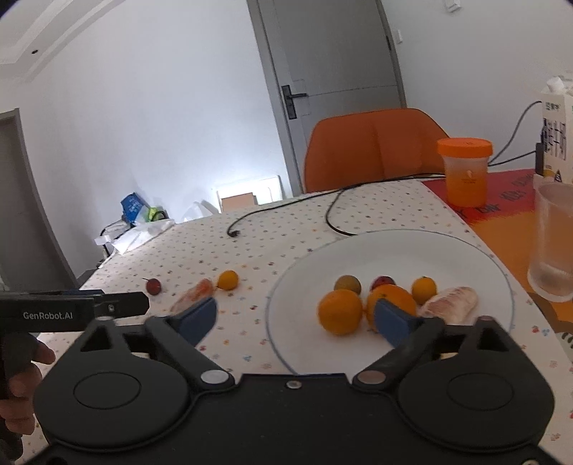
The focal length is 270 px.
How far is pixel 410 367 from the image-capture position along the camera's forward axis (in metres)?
0.060

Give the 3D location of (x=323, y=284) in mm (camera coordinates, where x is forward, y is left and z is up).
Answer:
(263, -28, -49)

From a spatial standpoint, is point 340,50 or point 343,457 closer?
point 343,457

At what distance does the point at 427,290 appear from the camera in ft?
0.683

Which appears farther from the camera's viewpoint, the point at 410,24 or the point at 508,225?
the point at 410,24

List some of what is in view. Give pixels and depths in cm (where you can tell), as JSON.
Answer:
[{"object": "orange-lidded jar", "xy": [465, 172], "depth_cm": 35.6}, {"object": "red fruit", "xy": [381, 281]}, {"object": "green fruit", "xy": [347, 283], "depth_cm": 23.9}, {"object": "clear cup", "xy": [553, 243]}, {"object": "small orange fruit", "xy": [423, 290], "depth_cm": 21.0}, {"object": "white plate", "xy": [394, 250], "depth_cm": 27.6}]

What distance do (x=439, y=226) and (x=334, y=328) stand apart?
0.237 meters

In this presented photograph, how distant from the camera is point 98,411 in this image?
0.114ft

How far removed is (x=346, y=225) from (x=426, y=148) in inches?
19.19

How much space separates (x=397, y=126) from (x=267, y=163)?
1.167 metres

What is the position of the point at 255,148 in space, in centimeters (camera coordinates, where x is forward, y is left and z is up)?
(172.7, 26.7, 58.9)

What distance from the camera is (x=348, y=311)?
0.659ft

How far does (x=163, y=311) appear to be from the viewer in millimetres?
305

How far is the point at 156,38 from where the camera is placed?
4.397ft

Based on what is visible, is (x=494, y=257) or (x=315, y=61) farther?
(x=315, y=61)

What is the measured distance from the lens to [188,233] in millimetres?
551

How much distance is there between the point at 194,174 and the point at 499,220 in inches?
73.43

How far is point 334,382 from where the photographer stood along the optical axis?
0.182 ft
